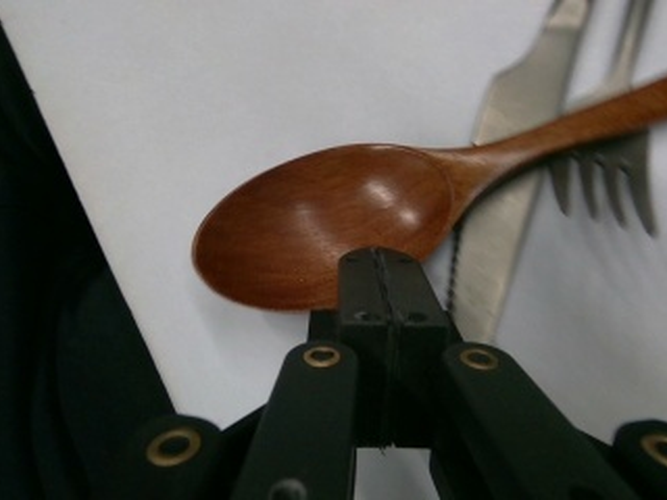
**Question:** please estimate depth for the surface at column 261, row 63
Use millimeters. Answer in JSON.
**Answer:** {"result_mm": 156}

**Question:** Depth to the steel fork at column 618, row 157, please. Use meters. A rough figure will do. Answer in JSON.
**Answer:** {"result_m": 0.12}

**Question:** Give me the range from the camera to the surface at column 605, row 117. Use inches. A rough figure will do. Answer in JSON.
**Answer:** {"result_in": 5}

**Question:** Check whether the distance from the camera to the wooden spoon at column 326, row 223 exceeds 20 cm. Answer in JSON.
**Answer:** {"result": false}

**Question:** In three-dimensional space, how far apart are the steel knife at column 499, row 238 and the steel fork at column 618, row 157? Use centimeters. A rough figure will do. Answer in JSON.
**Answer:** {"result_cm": 4}

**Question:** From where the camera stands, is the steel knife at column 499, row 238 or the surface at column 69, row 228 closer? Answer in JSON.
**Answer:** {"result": "steel knife at column 499, row 238"}

